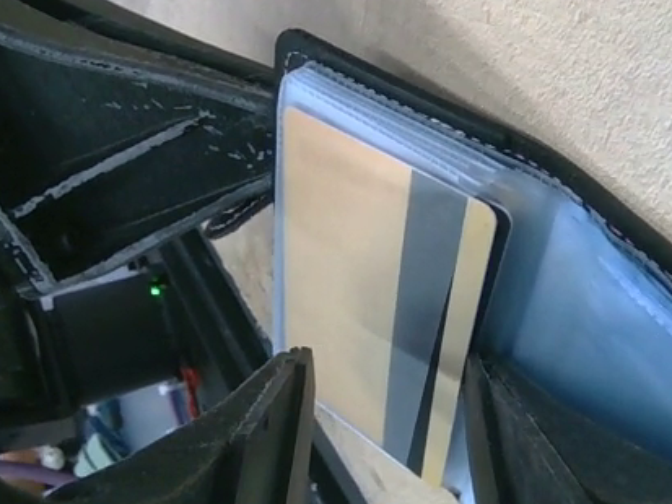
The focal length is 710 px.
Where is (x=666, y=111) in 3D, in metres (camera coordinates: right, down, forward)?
(0.050, -0.021, 0.102)

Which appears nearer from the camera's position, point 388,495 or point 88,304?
point 388,495

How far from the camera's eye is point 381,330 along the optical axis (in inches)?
6.27

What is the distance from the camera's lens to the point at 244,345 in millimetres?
349

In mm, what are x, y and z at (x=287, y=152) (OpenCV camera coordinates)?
(-10, -22, 156)

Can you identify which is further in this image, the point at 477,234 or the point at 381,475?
the point at 381,475

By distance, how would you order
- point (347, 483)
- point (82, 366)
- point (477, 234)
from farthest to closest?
point (82, 366) → point (347, 483) → point (477, 234)

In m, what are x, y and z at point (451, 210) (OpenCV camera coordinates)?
(0.021, -0.008, 0.127)

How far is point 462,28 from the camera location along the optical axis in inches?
5.49

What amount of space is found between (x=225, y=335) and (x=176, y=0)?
16.2 centimetres

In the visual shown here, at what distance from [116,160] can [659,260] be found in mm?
123

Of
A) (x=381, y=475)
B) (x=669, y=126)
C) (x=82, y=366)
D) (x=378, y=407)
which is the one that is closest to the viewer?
(x=669, y=126)

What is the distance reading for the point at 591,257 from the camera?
111 millimetres

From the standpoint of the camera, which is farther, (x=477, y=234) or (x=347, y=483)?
(x=347, y=483)

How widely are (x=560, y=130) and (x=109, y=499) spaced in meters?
0.092

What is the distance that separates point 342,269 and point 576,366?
0.059 m

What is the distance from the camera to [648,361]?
106 mm

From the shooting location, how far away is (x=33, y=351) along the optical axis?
362 mm

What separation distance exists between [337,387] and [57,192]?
0.084 meters

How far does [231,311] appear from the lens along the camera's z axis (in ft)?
1.175

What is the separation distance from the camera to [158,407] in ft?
1.947

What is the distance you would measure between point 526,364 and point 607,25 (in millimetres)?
63

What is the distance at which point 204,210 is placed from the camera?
179 millimetres
